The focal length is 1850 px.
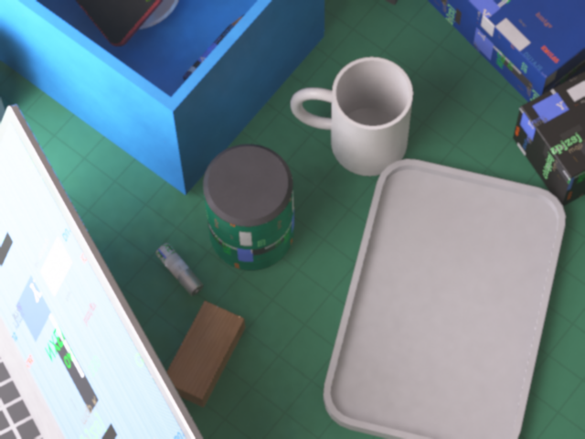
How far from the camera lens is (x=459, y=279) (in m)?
1.603

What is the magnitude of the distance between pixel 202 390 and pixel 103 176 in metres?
0.226

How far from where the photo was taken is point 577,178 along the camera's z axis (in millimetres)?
1581

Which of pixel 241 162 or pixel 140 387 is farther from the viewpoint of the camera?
pixel 241 162

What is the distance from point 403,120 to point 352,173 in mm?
98

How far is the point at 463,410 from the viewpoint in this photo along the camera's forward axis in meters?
1.558

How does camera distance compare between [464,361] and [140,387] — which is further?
[464,361]

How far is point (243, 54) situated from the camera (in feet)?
5.057

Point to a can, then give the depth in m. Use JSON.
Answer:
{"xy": [249, 206], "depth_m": 1.514}

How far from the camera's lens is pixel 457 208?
162.8cm

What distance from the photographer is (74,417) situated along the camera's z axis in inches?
59.43

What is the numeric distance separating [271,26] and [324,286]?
0.754 ft

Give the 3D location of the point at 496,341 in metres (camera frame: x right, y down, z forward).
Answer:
(0.174, 0.104, 1.581)

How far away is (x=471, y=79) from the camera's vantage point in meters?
1.679

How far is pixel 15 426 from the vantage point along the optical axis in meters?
1.547

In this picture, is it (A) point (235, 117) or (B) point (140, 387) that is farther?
(A) point (235, 117)

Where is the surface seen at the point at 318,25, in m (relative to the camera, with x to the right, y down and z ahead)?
(0.023, -0.174, 1.663)

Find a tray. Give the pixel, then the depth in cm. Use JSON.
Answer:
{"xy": [444, 305], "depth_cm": 159.4}

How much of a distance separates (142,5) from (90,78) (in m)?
0.118
